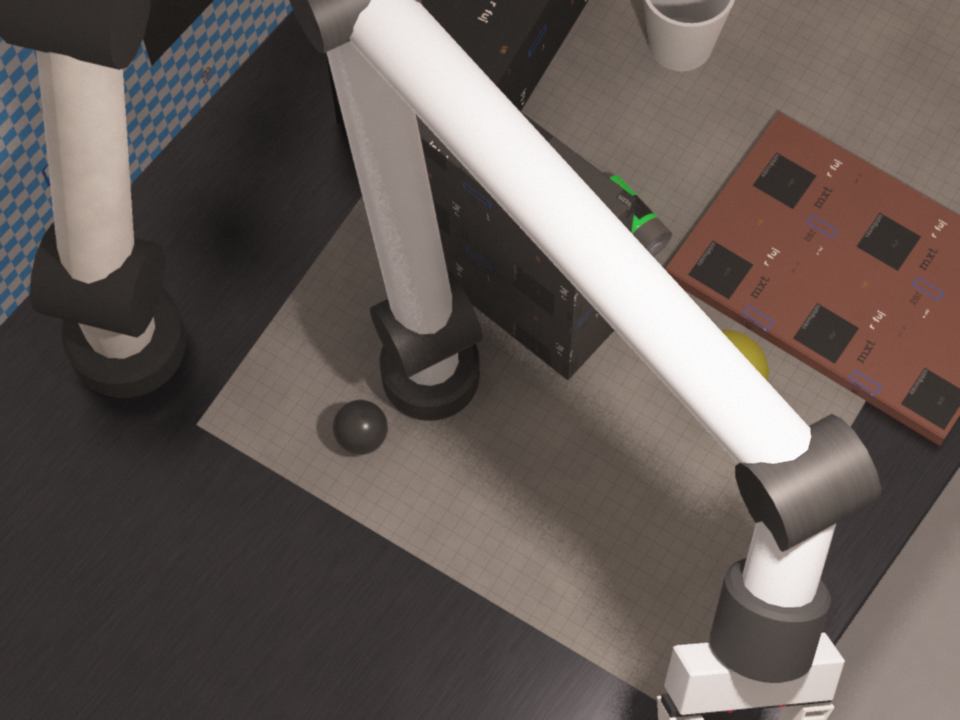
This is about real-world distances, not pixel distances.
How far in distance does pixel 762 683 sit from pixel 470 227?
389mm

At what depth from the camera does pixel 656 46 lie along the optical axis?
1.516 meters

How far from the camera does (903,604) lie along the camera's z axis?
208.2cm

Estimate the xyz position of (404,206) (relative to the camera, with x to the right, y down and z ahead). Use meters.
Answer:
(-0.047, -0.095, 1.202)

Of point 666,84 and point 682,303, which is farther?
point 666,84

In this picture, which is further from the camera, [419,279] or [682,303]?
[419,279]

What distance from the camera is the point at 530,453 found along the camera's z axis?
4.639 ft

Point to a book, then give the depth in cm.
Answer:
(837, 273), 145.0 cm

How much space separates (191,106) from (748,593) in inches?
41.84

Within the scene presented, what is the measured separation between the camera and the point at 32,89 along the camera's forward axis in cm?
170.5

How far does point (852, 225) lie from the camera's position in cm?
146.6

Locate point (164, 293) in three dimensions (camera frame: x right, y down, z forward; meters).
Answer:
(-0.231, -0.049, 1.430)

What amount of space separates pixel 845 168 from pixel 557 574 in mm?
387

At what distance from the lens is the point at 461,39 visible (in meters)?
1.436

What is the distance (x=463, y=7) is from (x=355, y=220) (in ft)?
0.593

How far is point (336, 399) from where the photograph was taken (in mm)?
1432

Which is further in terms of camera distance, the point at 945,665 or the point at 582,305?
the point at 945,665

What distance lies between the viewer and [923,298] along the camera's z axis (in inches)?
56.76
